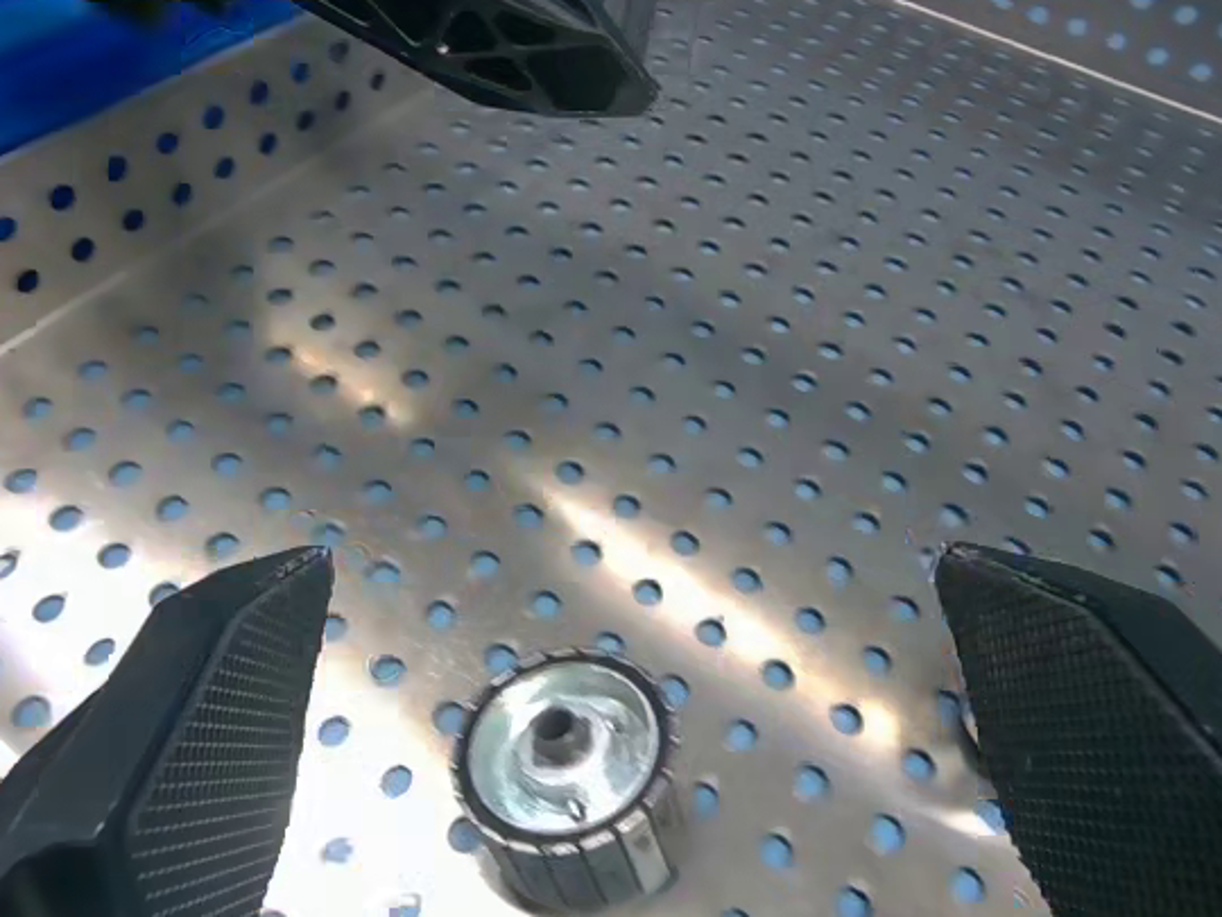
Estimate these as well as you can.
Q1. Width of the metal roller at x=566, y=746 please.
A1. 1.5 inches.

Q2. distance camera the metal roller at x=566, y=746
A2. 6.1 inches.

